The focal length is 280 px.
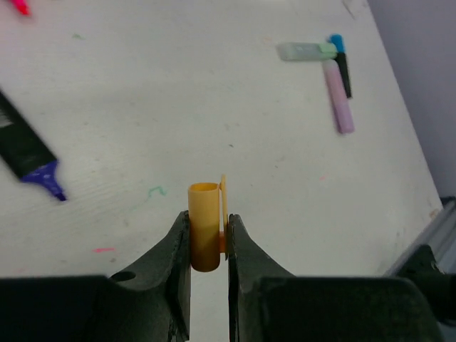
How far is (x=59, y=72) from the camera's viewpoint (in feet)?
0.72

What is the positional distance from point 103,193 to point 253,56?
0.797ft

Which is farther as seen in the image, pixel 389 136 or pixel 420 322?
pixel 389 136

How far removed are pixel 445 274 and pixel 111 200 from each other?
0.44 m

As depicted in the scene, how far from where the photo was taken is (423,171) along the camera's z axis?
55.7 centimetres

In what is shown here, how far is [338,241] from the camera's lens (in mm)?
365

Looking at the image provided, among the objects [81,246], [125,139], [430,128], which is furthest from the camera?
[430,128]

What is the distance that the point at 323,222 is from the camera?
35.7 cm

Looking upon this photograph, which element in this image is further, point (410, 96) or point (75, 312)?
point (410, 96)

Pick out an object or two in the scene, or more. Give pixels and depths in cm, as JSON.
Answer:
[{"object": "cap", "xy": [204, 224], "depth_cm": 12.8}]

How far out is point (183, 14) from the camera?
11.83 inches

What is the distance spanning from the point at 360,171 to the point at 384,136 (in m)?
0.12

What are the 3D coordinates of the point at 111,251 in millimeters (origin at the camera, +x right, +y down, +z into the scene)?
(-94, 61, 215)

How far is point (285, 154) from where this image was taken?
343 millimetres

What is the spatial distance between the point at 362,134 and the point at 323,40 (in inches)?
6.46

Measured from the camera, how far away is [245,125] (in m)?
0.32

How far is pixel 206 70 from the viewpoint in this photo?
11.88 inches

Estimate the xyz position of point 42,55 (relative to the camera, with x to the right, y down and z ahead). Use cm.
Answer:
(-14.9, -9.3, 21.5)
